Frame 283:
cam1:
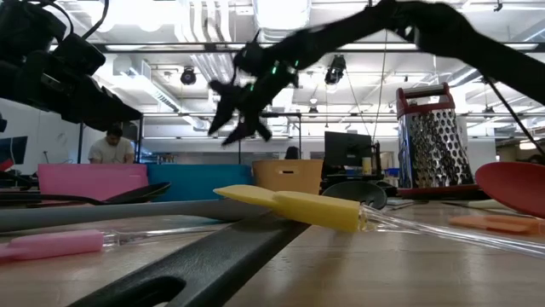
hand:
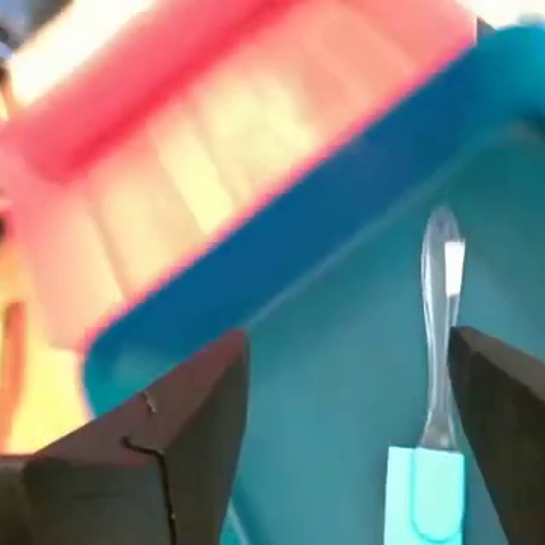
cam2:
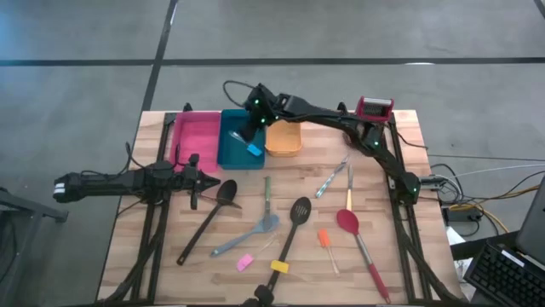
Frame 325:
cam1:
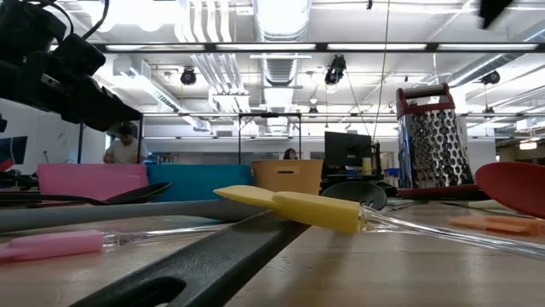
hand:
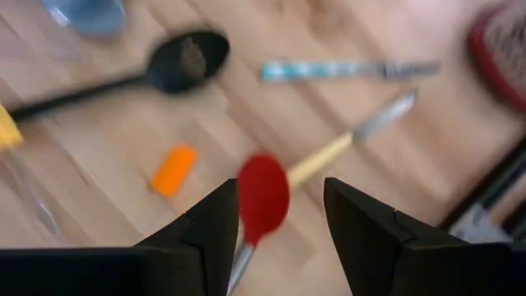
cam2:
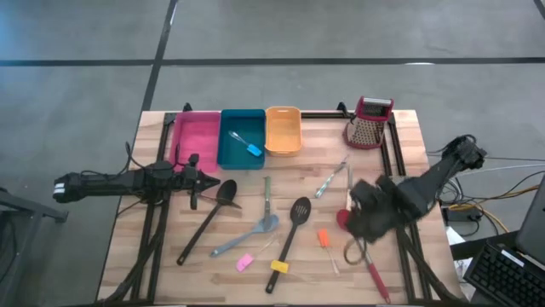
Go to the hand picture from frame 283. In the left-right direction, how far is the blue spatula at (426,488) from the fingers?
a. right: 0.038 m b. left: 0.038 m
a. right: 0.038 m

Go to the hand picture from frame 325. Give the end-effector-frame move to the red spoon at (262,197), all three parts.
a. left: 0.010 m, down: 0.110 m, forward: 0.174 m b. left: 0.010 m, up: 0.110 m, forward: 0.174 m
a. left: 0.010 m, down: 0.110 m, forward: 0.174 m

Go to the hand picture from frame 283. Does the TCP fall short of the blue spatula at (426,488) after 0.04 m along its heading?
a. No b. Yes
b. Yes

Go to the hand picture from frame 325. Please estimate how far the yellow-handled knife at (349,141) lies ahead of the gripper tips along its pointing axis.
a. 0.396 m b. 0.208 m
b. 0.208 m

